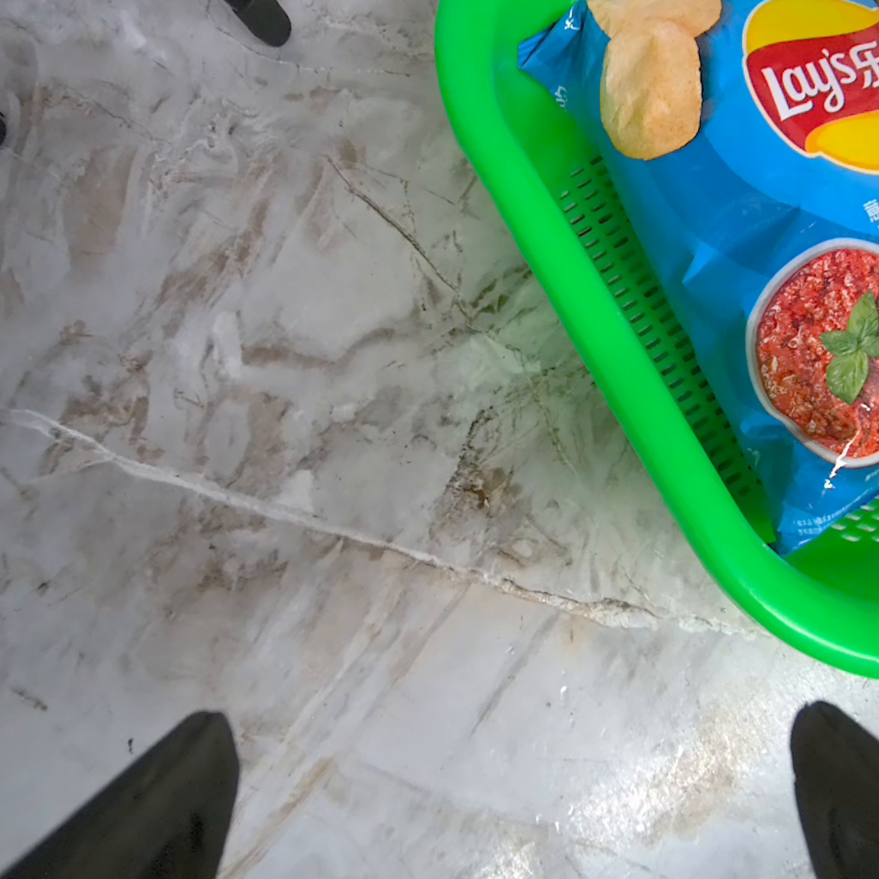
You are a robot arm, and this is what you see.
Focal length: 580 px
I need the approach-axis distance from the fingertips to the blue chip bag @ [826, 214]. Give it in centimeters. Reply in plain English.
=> Approx. 13.1 cm.
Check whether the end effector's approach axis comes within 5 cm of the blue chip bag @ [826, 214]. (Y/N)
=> N
